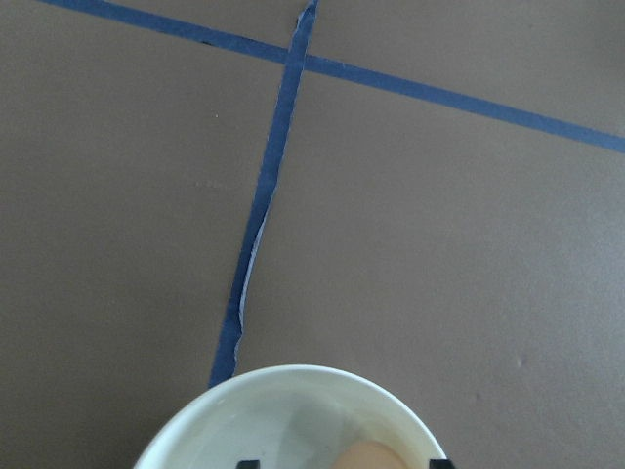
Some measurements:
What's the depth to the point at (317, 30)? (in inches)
10.0 in.
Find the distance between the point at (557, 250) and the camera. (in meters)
0.244 m.
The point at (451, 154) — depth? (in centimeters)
24.8 cm.
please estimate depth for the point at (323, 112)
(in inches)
9.5 in.
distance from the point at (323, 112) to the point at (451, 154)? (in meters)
0.073 m.
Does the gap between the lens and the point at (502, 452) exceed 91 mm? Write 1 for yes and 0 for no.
1
